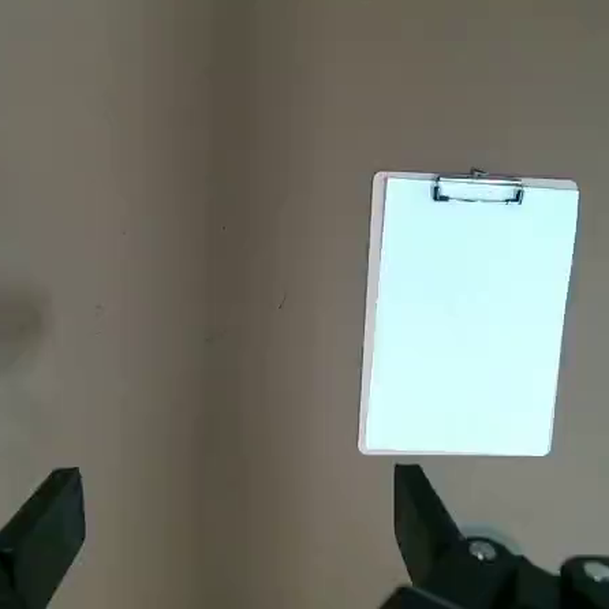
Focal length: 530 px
Determine whether the clipboard located at (471, 250) is narrower than 400 mm. Write 1 for yes and 0 for no. 1
Length of the clipboard located at (471, 250) (longest side)? Roughly 316 mm.
camera to the clipboard located at (471, 250) distance pls Roughly 572 mm from the viewpoint.
